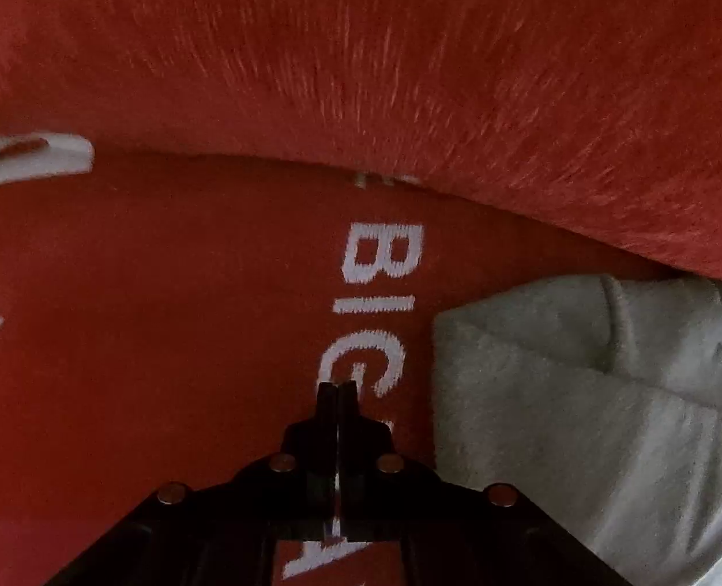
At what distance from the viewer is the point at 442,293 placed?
0.146 m

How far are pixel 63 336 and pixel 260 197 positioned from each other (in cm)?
11.7

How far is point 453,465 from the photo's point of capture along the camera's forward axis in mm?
125

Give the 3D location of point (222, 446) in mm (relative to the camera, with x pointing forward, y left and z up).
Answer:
(125, 55, -62)

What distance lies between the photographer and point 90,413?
120 millimetres

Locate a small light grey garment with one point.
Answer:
(595, 426)

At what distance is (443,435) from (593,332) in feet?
0.287

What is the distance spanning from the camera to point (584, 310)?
145 mm

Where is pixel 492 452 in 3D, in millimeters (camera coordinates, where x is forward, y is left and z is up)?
(125, -53, -63)

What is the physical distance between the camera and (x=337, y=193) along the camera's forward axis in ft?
0.484

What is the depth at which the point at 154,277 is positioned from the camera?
0.442 ft

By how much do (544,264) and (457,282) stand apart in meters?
0.047

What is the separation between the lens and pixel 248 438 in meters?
0.127

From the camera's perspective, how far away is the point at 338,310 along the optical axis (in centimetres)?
14.0

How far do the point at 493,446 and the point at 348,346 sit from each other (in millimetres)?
72
